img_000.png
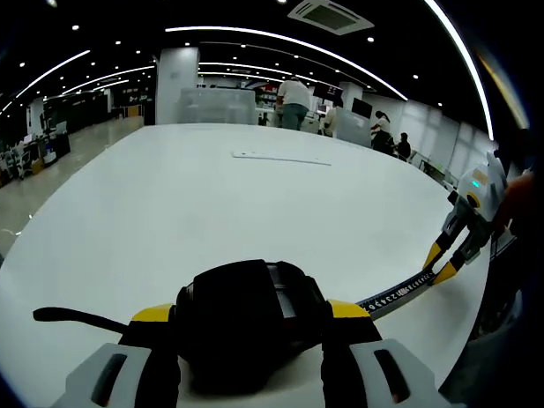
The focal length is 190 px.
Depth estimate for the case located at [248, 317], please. 6.7cm.
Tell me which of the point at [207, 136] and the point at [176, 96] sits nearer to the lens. The point at [207, 136].
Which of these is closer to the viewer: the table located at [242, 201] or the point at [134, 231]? The point at [134, 231].
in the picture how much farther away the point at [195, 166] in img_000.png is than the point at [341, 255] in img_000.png 15.4cm.
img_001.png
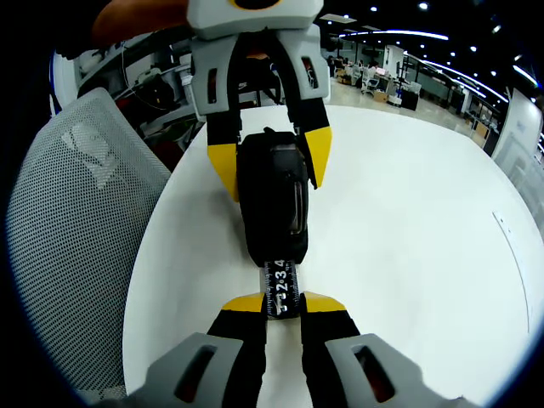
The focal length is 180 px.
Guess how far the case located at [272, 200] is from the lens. 10.9cm.
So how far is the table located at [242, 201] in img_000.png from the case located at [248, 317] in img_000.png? 22.4cm.
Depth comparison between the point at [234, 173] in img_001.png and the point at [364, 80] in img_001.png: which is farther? The point at [364, 80] in img_001.png.
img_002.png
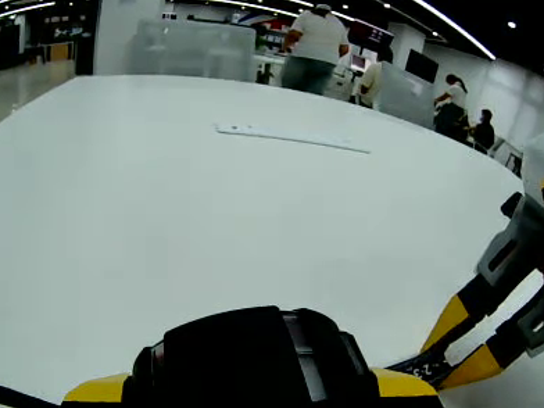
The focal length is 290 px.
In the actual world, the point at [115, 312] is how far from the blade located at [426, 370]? 19.7cm.
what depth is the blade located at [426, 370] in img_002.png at 14.6cm.
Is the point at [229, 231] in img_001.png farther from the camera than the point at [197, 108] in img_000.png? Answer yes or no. No.
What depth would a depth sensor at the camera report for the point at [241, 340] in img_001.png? 5.8cm.
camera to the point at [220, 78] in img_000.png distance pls 524.8cm.
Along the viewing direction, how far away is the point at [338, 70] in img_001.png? 384.9cm.
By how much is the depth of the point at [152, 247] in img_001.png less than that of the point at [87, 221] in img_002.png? 5.5cm.
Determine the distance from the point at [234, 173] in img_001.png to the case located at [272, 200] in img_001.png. 3.7cm.
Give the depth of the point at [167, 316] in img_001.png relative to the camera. 11.2cm.
